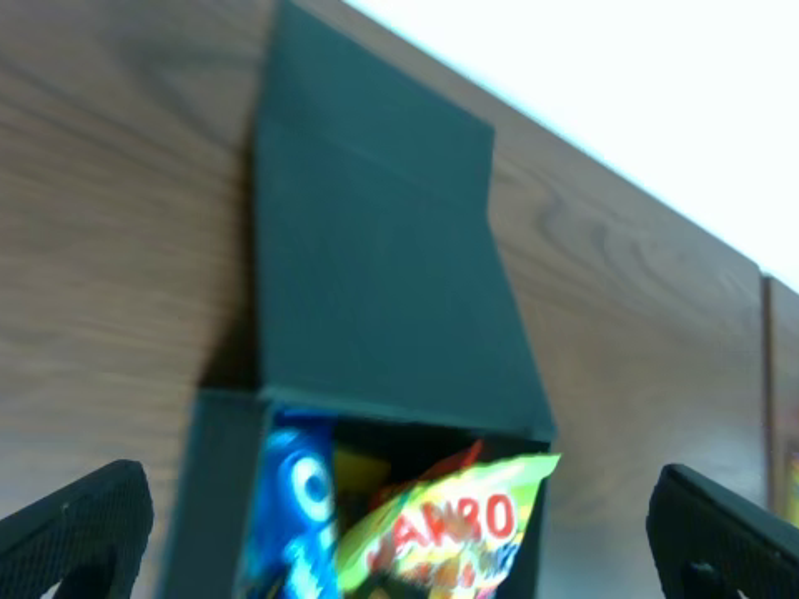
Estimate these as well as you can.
In your own frame, how far and which ways do you need to move to touch the gummy bag near x=441, y=534? The move is 2.4 cm to the right, 14.9 cm down and 11.7 cm forward.
What depth does the camera see the lid at? Looks like 28.2 cm.
